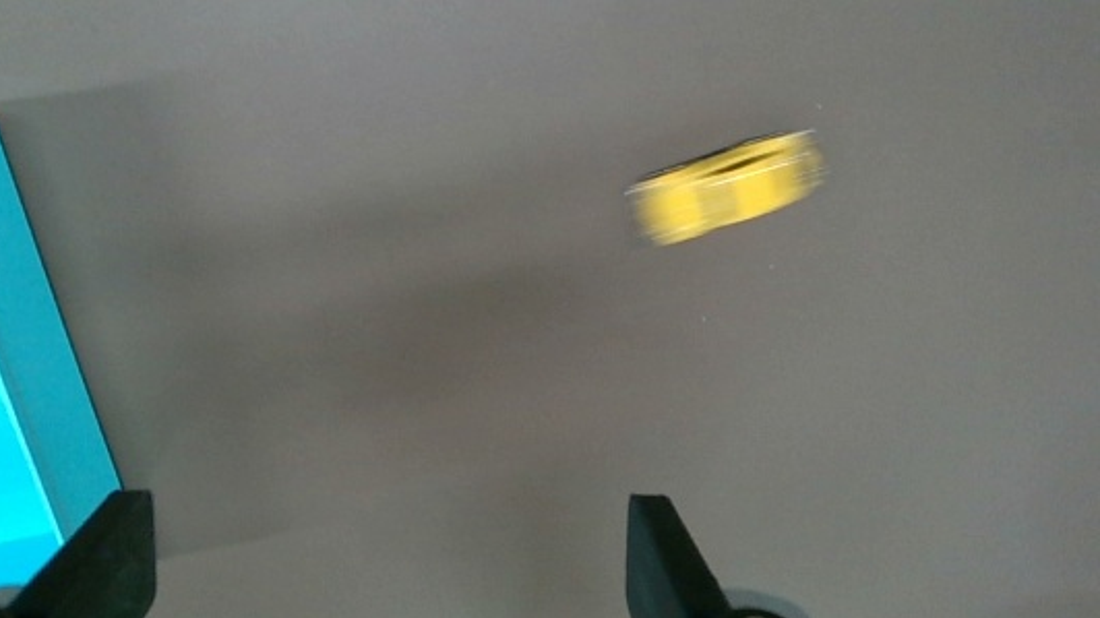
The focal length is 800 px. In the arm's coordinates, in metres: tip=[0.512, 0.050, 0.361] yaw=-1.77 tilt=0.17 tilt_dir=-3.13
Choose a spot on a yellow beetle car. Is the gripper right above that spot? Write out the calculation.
Yellow beetle car: at (749, 180)
Spot straight below the gripper: (407, 156)
Error right in the image ≈ 0.229 m
Error up in the image ≈ -0.022 m
Image right, in the arm's axes = (cos(yaw), sin(yaw)) = (cos(-1.77), sin(-1.77)) = (-0.198, -0.980)
Image up, in the arm's axes = (-sin(yaw), cos(yaw)) = (0.980, -0.198)
Move = error right × image right + error up × image up = 0.229 × (-0.198, -0.980) + (-0.022) × (0.980, -0.198) = (-0.067, -0.220) m
Goal = tip + move = (0.512, 0.050) + (-0.067, -0.220) = (0.445, -0.170) m
Distance to move = √((-0.067)² + (-0.220)²) = 0.230 m
Lined up (within 0.02 m)? 0.230 ≥ 0.02, so no
